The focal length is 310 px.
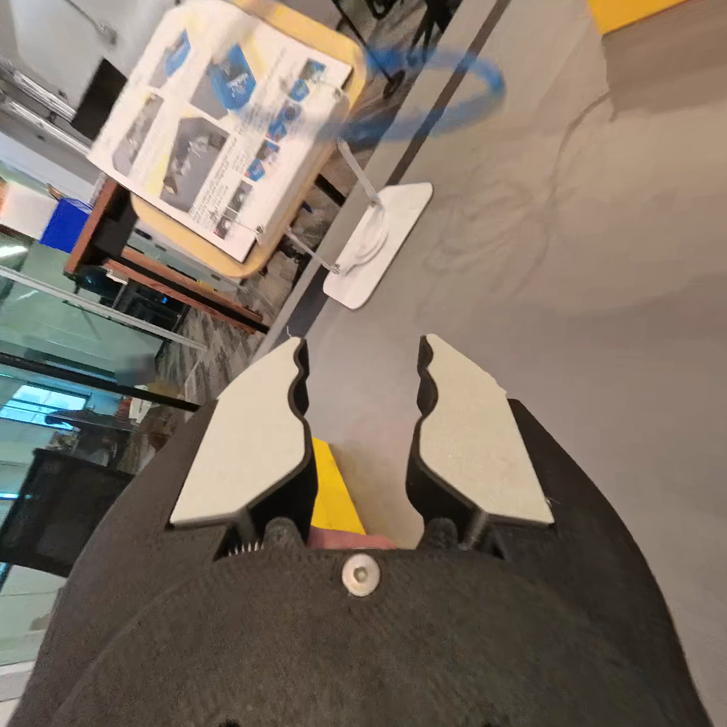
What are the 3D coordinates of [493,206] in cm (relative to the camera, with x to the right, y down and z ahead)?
(15.4, -18.6, 36.1)

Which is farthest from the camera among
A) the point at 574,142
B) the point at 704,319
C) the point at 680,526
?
the point at 574,142

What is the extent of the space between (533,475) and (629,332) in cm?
22.1

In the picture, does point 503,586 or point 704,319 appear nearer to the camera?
point 503,586

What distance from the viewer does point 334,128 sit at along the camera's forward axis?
0.389m

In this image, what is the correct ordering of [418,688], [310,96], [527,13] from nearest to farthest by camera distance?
[418,688]
[310,96]
[527,13]

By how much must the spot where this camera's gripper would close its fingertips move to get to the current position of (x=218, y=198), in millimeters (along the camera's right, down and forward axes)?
(-201, -218, 279)

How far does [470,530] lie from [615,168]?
357 millimetres

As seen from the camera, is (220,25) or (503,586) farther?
(220,25)

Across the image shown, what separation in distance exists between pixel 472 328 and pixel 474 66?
0.502 meters

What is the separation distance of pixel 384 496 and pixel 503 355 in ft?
0.608

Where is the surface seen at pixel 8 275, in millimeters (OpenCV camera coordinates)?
(-3388, -838, 2914)

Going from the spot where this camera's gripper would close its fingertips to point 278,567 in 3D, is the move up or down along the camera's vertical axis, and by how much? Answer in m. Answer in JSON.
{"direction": "down", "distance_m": 0.044}

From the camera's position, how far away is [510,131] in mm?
387

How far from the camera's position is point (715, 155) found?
22.1cm

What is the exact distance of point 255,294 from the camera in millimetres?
3398

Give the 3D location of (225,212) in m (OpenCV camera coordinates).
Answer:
(-0.191, -0.207, 0.420)

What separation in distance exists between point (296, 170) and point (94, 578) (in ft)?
1.424

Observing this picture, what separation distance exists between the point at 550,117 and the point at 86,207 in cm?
180.1

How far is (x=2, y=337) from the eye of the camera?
13.076 ft

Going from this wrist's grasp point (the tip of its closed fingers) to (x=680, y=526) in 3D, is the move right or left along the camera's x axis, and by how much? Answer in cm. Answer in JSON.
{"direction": "right", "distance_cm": 17.6}

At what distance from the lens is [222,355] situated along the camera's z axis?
344.1cm

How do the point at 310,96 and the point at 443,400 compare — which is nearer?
the point at 443,400

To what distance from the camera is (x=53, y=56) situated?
2.934 meters

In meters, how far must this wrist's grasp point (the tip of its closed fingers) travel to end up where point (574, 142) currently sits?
0.349

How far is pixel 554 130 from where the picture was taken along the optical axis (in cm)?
33.8

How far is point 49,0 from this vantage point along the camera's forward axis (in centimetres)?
279.6
